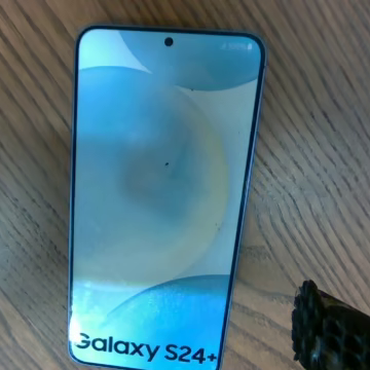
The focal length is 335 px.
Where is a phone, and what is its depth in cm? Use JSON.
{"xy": [160, 185], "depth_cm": 14.3}
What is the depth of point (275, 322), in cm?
16.3
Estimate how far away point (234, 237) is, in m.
0.145
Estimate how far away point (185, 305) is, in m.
0.154
